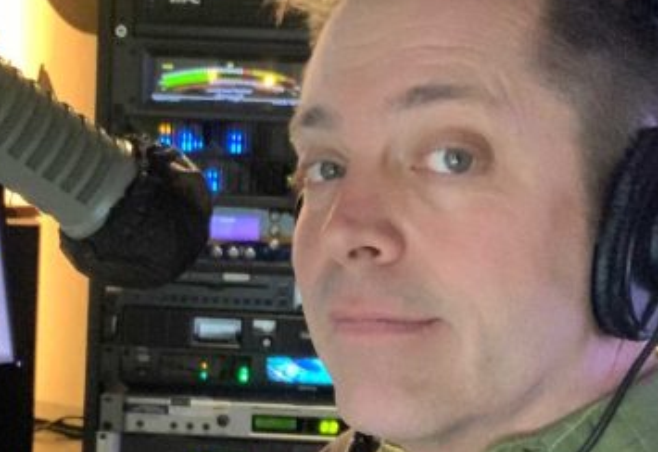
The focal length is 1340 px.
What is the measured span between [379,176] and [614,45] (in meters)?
0.17

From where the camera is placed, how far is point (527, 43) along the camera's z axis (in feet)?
2.70

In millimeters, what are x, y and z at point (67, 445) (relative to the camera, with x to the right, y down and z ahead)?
(-388, 327, 2008)

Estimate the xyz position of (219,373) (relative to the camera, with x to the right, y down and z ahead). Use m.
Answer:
(-0.12, 0.17, 1.51)

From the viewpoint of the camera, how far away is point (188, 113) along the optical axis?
1489 mm

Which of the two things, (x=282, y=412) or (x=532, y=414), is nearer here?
(x=532, y=414)

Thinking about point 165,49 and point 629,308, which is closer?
point 629,308

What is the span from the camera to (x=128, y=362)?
4.92 ft

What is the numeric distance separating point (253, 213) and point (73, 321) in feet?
2.28

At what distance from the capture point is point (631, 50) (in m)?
0.86

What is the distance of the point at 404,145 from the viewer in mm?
824

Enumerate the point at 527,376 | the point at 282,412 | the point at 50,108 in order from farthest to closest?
the point at 282,412, the point at 527,376, the point at 50,108

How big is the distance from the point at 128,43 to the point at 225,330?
332 mm

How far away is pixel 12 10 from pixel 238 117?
80 centimetres

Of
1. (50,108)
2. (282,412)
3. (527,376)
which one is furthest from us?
(282,412)

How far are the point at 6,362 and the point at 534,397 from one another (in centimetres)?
104

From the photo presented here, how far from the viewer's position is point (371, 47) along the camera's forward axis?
85cm

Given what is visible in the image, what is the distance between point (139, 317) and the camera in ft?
4.91

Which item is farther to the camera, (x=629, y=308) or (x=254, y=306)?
(x=254, y=306)

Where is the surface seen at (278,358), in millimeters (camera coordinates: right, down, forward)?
(-56, 149, 1502)

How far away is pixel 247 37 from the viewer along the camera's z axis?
1.48 metres

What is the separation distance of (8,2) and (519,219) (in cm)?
153

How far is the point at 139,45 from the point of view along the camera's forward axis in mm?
1490
